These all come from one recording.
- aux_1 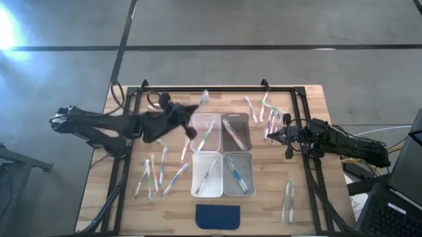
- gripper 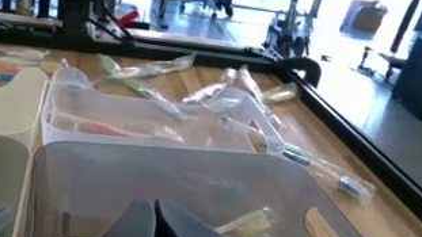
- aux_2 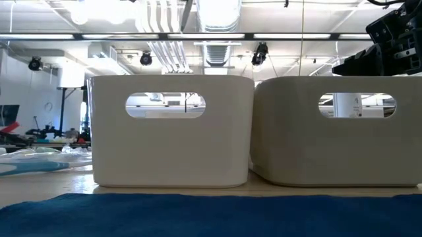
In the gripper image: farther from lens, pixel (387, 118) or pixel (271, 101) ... Pixel (387, 118)
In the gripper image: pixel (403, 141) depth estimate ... 3.0 metres
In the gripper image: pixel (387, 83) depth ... 4.0 metres
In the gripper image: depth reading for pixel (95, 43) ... 0.7 metres
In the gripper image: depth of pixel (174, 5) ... 4.2 metres
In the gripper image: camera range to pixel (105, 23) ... 0.8 metres
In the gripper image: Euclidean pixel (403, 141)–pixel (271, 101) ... 2.5 metres
